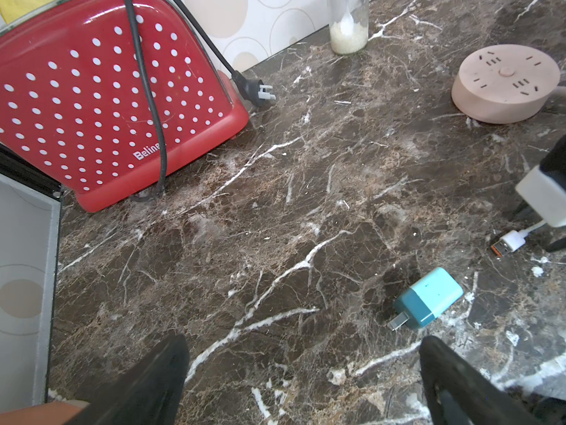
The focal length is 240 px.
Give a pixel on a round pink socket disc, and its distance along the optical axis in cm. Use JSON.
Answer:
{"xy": [505, 84], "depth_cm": 25.5}

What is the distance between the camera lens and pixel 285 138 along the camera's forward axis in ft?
1.17

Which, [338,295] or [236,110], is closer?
[338,295]

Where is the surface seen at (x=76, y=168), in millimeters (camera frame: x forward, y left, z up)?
(331, 265, 53)

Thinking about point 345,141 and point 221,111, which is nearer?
point 345,141

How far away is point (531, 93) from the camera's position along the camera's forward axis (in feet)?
0.79

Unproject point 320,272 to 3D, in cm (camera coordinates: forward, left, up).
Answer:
(25.6, -4.2, -6.1)

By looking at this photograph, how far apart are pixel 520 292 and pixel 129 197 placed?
1.580ft

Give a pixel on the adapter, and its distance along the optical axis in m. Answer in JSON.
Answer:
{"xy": [429, 298], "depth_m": 0.180}

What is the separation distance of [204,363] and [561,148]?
1.031 ft

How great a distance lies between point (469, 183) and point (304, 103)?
252 millimetres

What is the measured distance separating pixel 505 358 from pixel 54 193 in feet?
2.35

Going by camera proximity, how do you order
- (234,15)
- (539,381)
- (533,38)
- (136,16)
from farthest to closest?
(234,15), (533,38), (136,16), (539,381)

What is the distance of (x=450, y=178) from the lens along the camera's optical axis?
10.13 inches

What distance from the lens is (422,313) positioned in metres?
0.18

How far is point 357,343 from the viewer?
21.7 cm

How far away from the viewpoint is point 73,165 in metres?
0.33

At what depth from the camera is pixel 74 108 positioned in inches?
11.24

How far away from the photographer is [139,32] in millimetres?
262
